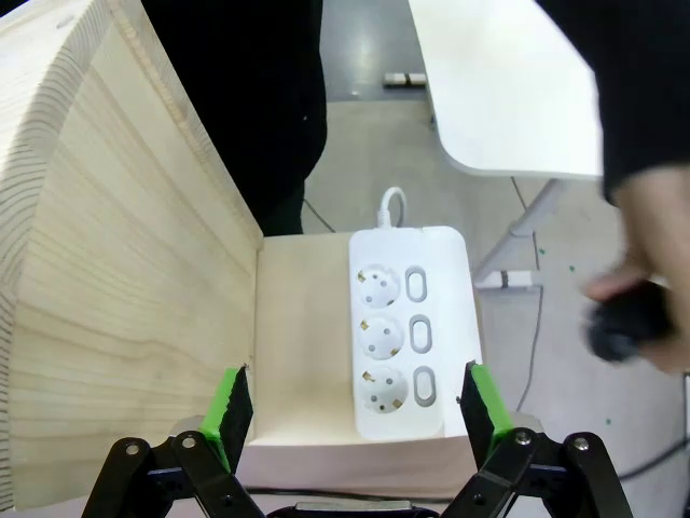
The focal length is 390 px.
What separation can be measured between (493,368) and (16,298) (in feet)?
4.421

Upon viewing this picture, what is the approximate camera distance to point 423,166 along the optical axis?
1543 mm

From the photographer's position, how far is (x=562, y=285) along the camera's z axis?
132.9cm

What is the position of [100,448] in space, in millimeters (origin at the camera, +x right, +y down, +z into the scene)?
(-101, 74, 125)

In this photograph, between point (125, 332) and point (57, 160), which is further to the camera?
point (125, 332)

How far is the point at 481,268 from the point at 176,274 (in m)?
1.116

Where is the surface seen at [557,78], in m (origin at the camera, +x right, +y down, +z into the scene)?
(0.355, -0.318, 0.532)

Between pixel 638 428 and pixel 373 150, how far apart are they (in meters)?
1.594

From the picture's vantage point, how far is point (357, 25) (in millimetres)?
1881

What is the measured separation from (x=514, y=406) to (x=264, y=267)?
1.160 m

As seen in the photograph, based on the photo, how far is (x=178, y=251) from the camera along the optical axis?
0.207 metres

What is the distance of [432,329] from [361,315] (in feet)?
0.192

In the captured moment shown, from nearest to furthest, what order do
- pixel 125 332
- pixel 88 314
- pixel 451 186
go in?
pixel 88 314
pixel 125 332
pixel 451 186

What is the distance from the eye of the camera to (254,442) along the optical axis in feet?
1.031

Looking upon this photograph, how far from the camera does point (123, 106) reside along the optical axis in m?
0.141

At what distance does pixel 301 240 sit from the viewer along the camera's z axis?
1.229 ft

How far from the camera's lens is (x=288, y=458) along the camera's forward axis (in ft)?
1.169

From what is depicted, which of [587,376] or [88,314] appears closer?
[88,314]

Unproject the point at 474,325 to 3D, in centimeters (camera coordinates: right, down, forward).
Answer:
(11.8, 5.2, 34.0)

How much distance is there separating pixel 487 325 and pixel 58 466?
4.411 ft

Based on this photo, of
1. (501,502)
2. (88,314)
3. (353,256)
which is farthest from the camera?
(353,256)

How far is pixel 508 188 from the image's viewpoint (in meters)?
1.495
